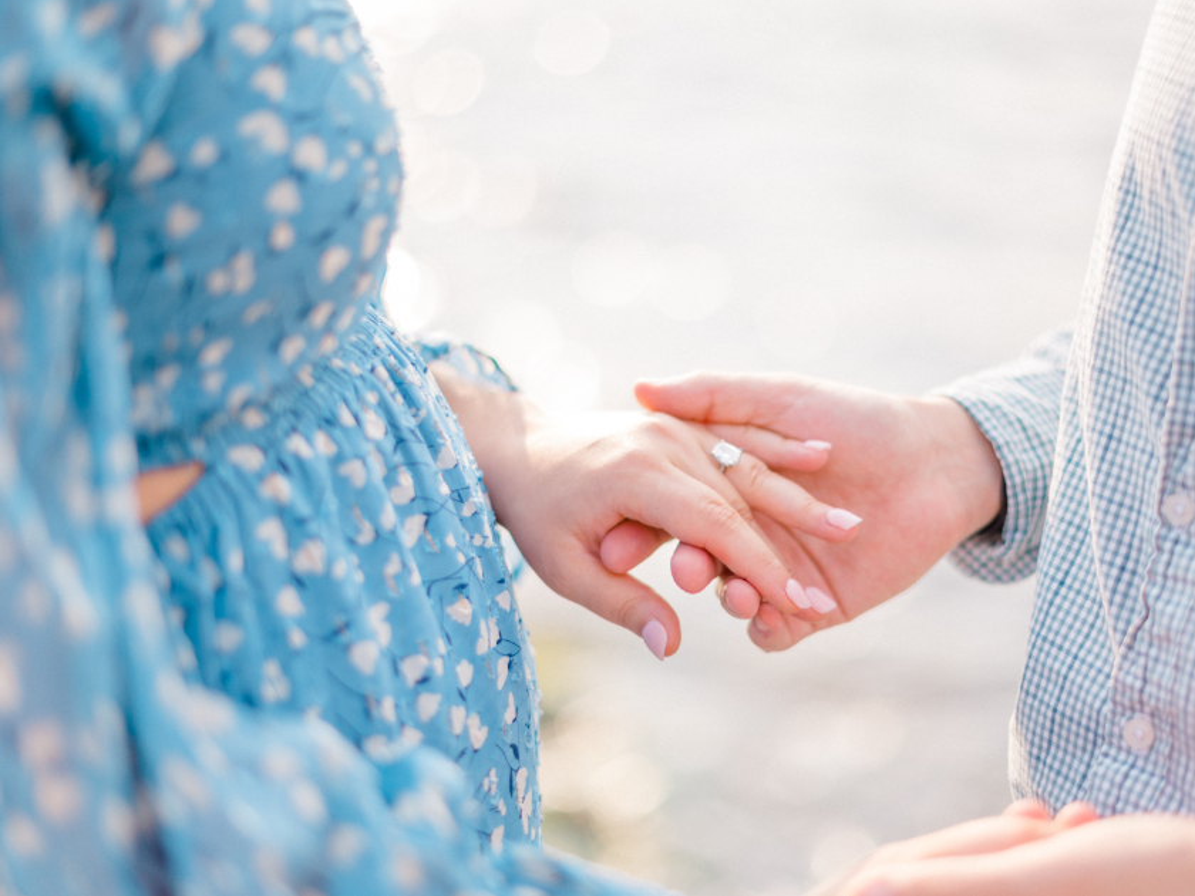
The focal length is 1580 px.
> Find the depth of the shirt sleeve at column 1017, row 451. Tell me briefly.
About 74.5 cm from the camera.
